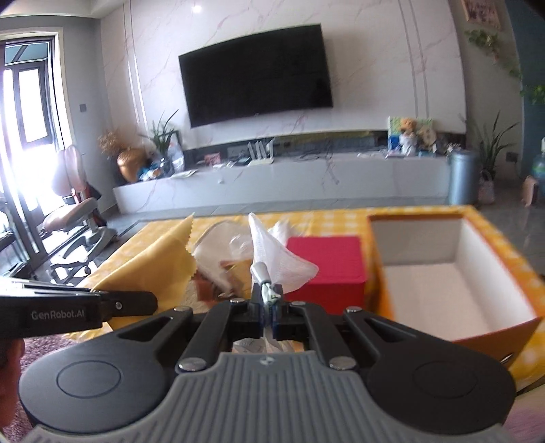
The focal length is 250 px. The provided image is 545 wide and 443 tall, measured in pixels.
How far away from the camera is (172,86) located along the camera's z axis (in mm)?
1973

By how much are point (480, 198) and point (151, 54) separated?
3129mm

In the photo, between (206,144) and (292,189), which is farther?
(206,144)

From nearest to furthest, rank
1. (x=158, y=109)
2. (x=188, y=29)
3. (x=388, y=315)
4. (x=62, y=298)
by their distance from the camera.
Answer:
1. (x=62, y=298)
2. (x=388, y=315)
3. (x=188, y=29)
4. (x=158, y=109)

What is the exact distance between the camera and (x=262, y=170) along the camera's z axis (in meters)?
1.927

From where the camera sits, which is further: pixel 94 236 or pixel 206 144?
pixel 206 144

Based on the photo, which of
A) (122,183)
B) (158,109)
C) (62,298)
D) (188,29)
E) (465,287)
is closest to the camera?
(62,298)

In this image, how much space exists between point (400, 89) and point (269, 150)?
3.960 feet

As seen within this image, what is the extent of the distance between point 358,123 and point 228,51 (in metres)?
1.197

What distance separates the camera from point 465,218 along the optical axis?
38.9 centimetres

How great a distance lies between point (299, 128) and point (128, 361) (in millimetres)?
2103

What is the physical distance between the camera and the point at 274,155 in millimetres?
2068

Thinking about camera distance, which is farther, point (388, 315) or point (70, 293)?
point (388, 315)

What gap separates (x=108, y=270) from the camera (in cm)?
63.1

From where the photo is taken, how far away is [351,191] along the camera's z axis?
6.020ft

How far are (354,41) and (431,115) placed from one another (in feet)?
2.794

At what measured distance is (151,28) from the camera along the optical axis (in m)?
1.699

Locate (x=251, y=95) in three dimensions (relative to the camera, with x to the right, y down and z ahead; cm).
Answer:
(-14.7, -106.0, 181.8)

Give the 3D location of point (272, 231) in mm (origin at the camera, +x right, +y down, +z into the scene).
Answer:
(5, 2, 474)

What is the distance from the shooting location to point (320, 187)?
6.173ft

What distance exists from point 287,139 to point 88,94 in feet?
7.413

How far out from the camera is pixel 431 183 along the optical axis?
1648 millimetres

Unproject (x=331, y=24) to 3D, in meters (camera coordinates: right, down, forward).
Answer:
(0.481, -1.592, 1.462)
